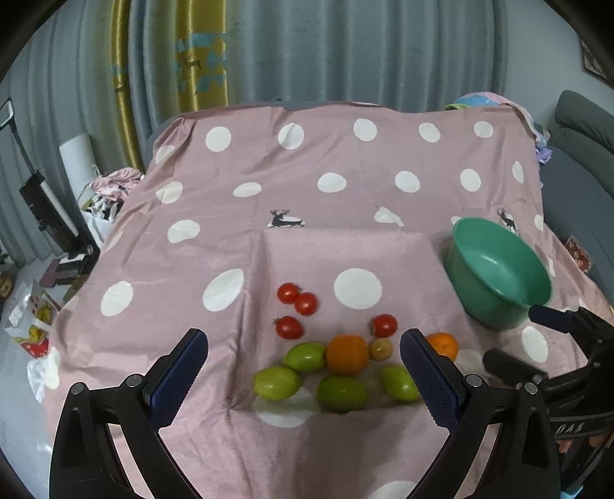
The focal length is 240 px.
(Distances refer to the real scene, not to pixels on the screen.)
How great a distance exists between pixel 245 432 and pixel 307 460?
0.198ft

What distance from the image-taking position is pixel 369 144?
55.1 cm

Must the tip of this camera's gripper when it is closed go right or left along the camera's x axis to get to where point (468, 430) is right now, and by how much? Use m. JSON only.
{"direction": "right", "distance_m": 0.044}

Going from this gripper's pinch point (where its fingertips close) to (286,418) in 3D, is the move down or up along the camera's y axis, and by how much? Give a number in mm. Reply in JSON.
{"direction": "down", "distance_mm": 102}

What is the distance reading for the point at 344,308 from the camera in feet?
0.984

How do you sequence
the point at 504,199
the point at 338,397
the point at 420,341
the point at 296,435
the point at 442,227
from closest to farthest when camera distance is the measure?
the point at 420,341, the point at 296,435, the point at 338,397, the point at 442,227, the point at 504,199

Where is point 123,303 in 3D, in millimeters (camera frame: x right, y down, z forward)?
(-281, 64, 284)

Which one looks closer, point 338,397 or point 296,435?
point 296,435

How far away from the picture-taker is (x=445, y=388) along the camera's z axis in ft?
0.204

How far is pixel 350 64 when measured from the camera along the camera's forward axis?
0.741 meters

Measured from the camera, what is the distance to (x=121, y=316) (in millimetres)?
266

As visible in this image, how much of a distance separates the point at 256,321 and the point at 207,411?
0.124 metres

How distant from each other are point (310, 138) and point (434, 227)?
36.9 cm

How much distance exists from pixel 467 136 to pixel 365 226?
495 millimetres

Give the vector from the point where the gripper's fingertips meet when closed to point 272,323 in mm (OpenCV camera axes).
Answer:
(-40, 41, 151)

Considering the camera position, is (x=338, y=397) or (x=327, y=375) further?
(x=327, y=375)

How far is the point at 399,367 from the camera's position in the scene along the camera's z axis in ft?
0.687

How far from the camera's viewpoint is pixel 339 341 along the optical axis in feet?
0.738

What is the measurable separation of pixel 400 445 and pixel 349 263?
0.853ft

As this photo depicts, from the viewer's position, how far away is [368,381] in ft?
0.738

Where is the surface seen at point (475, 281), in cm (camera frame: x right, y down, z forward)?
(21.1, 2.4, 23.7)

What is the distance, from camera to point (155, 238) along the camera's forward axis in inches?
15.54

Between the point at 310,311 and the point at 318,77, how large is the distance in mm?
935

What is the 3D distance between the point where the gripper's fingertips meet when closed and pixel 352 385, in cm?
11.2

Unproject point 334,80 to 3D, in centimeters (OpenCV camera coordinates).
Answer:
(12.5, -76.2, 77.2)

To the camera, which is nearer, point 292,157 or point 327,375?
point 327,375

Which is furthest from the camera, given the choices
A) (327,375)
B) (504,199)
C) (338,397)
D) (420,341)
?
(504,199)
